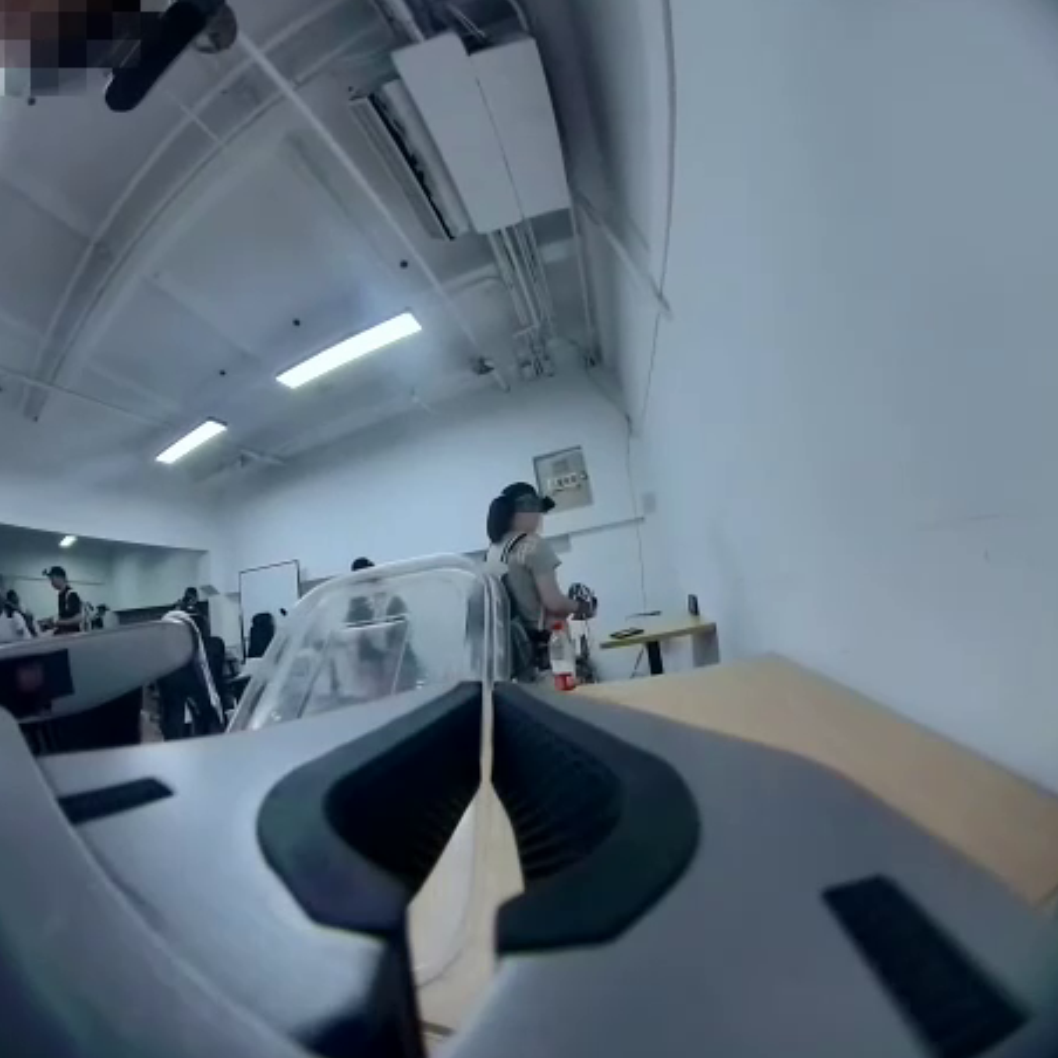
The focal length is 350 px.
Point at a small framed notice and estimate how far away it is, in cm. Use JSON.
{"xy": [567, 478], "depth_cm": 308.2}
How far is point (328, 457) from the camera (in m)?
3.924
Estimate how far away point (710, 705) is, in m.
0.666
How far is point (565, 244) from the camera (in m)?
2.023
